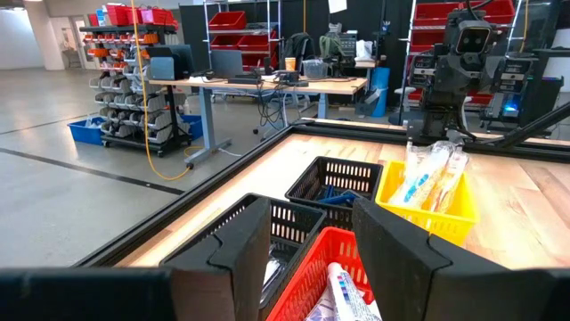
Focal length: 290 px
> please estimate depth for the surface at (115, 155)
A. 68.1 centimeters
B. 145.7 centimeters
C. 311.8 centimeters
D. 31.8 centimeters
C
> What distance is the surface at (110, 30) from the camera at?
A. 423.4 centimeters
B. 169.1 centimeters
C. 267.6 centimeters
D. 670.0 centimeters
C
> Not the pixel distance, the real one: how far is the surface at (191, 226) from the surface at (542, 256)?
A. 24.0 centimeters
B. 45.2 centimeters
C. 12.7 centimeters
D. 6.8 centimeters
B
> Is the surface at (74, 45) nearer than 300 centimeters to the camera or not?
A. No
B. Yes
A
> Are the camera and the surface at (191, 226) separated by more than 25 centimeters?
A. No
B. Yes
B
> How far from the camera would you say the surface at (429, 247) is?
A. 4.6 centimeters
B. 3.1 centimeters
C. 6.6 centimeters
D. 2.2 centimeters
C
